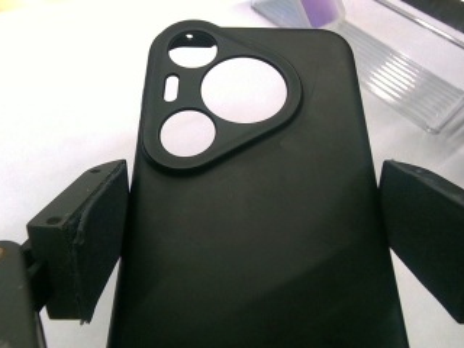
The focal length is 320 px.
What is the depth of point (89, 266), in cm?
6.7
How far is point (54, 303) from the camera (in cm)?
6.5
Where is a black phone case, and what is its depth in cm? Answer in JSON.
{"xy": [257, 268], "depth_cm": 7.6}
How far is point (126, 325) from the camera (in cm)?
7.4
